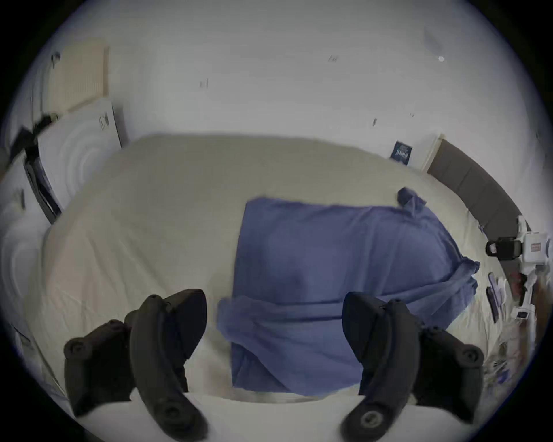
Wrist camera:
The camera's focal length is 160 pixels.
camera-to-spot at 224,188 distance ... 0.375 metres
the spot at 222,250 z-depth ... 0.259 metres
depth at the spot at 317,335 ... 0.184 metres
